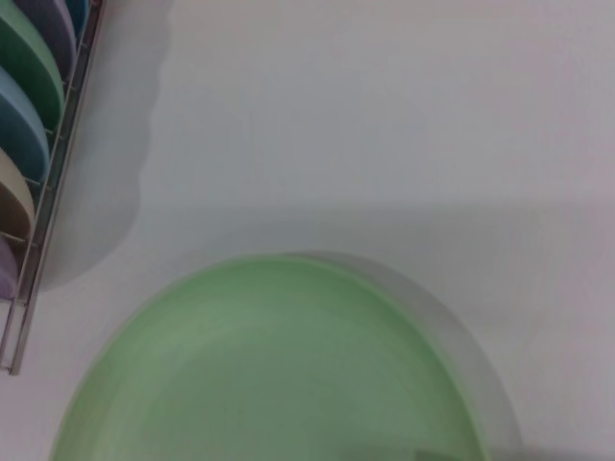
The z-distance from the camera to the spot at x=443, y=166 is 10 inches.
Seen from the camera, the spot at x=104, y=32 lies at a depth of 16 inches.
From the camera's viewpoint, the closer of the spot at x=343, y=444 and the spot at x=368, y=70 is the spot at x=343, y=444.
From the viewpoint of this photo, the spot at x=322, y=409 is 9 inches away.
The photo places the spot at x=332, y=289 at a depth of 10 inches.
